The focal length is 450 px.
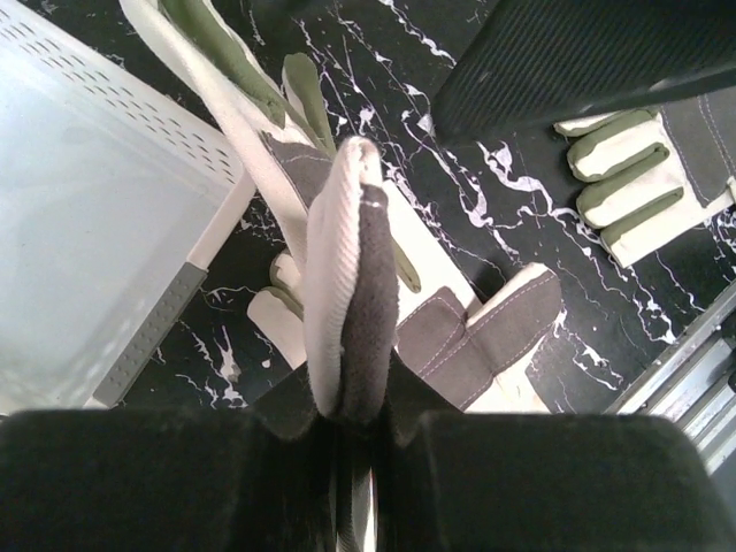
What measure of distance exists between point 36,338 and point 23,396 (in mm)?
37

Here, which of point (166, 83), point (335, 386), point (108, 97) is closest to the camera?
point (335, 386)

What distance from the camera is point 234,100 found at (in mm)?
113

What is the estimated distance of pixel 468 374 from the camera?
1.036 ft

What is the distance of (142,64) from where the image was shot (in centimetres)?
31.1

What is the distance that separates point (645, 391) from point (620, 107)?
321mm

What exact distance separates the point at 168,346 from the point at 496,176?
266 mm

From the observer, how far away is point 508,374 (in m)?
0.316

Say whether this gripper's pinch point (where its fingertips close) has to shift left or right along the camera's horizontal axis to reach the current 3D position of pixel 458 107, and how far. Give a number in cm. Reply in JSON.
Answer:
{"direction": "right", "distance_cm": 2.6}

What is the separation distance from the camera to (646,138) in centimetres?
34.9

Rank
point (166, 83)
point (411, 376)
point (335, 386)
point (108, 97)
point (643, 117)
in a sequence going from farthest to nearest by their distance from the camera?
point (643, 117), point (166, 83), point (108, 97), point (411, 376), point (335, 386)

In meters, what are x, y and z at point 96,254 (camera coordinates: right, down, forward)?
(-0.175, -0.017, 0.297)

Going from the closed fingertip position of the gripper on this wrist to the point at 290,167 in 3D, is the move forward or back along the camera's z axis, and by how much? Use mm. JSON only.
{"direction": "back", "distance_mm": 35}

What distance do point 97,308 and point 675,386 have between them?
0.433m

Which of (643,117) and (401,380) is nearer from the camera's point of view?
(401,380)

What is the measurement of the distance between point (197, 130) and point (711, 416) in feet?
1.405

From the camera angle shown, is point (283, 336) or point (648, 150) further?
point (648, 150)

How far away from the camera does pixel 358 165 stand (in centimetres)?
7.0

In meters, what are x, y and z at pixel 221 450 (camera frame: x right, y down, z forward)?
(-0.010, 0.012, 0.033)

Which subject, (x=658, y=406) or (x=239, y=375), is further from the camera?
(x=658, y=406)

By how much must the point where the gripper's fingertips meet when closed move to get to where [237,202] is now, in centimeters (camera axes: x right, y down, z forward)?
(-6.2, -5.8, 8.2)

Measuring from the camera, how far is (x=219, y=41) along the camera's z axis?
0.430ft

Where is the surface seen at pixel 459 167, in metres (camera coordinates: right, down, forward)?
(0.075, -0.085, 0.339)

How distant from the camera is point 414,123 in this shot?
33.6 centimetres

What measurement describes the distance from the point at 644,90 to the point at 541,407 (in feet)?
0.913

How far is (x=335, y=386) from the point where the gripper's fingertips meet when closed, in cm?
7.2

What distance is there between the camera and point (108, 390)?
0.218m
